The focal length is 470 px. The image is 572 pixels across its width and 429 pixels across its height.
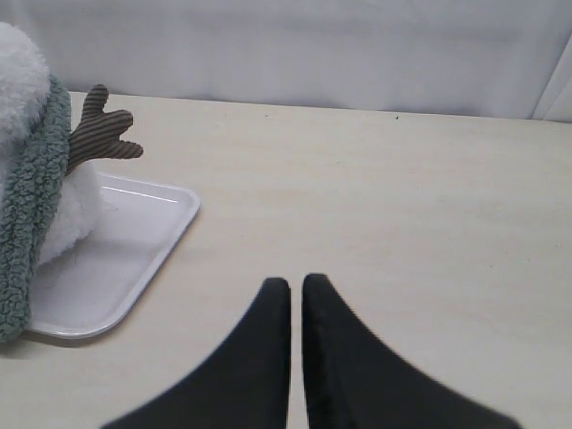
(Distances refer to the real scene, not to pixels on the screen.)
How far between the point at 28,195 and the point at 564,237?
0.478 metres

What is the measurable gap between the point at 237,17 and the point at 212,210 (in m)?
0.304

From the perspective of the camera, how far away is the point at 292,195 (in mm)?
502

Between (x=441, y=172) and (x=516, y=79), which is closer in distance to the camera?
(x=441, y=172)

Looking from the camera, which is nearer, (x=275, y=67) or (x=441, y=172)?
(x=441, y=172)

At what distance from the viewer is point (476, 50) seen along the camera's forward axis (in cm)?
65.0

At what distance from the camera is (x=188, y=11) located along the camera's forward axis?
0.621m

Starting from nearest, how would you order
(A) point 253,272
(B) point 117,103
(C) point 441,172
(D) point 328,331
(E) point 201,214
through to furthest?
(D) point 328,331 → (A) point 253,272 → (E) point 201,214 → (C) point 441,172 → (B) point 117,103

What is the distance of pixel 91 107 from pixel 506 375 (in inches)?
13.80

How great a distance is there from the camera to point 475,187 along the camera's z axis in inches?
21.42

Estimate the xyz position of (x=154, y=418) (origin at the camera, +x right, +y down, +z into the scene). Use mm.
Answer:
(-16, 25, 59)

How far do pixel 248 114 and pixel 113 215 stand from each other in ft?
0.939

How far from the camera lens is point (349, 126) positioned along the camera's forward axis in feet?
2.156

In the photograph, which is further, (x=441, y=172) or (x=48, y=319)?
(x=441, y=172)

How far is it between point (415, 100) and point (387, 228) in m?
0.309

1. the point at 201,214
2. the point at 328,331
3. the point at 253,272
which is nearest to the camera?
the point at 328,331

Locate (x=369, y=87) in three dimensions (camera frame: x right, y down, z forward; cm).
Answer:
(12.2, -18.5, 68.7)

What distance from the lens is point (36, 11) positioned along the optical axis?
2.056 ft

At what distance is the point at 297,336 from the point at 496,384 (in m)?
0.139

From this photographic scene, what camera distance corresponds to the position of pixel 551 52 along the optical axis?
0.648m

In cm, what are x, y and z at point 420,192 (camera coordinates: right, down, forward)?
(14.9, -2.4, 52.5)

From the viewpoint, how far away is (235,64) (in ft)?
2.196

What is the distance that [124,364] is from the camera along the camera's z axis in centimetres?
31.8
